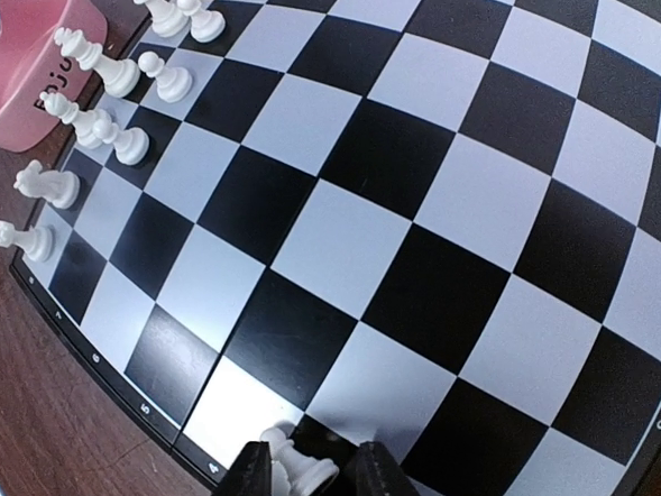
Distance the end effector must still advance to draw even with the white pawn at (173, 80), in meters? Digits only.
0.089
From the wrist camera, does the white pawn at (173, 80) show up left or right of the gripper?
left
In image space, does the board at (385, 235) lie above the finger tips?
yes
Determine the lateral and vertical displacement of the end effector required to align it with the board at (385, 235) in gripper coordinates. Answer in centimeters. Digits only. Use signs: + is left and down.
(-2.0, -5.0)
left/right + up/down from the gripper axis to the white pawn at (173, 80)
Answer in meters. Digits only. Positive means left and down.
(0.055, -0.098)
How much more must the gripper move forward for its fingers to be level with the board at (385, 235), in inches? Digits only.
1.5
